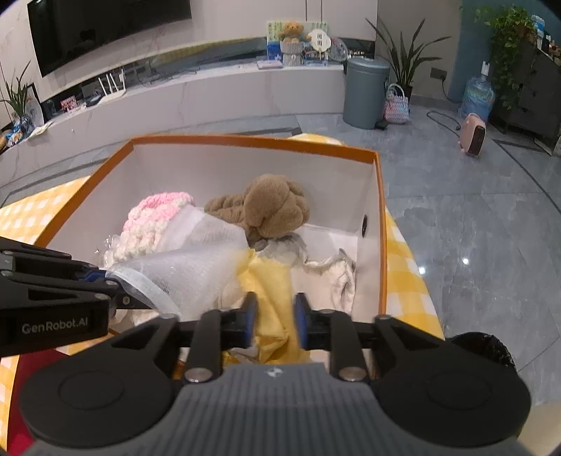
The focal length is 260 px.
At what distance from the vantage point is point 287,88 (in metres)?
1.387

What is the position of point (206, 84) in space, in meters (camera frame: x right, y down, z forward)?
(-0.411, -0.897, 1.306)

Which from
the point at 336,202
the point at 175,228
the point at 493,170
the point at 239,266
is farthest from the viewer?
the point at 493,170

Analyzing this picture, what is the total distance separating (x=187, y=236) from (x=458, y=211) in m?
1.108

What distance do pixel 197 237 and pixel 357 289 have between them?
0.150 m

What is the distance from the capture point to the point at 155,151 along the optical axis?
282 mm

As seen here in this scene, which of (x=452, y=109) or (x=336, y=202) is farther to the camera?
(x=452, y=109)

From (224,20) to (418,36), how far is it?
1.364m

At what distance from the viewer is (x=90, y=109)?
1.241m

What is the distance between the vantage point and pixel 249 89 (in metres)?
1.371

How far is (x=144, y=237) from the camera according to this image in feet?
0.699

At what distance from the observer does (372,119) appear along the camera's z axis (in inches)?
53.24

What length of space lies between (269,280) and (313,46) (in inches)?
67.18

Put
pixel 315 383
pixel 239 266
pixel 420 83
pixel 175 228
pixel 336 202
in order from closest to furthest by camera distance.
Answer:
pixel 315 383 → pixel 239 266 → pixel 175 228 → pixel 336 202 → pixel 420 83

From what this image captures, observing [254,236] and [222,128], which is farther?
[222,128]

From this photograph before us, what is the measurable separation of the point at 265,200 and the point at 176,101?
1.517m

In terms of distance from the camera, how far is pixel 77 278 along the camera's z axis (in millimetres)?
138

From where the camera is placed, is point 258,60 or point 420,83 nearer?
point 258,60

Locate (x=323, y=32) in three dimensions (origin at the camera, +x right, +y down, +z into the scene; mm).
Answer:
(293, -1305, 1277)

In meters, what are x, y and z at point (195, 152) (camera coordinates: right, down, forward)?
(-0.090, -0.094, 0.271)

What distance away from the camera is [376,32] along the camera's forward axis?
1293 mm

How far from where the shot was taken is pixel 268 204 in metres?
0.210

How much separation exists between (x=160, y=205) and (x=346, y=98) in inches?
57.49
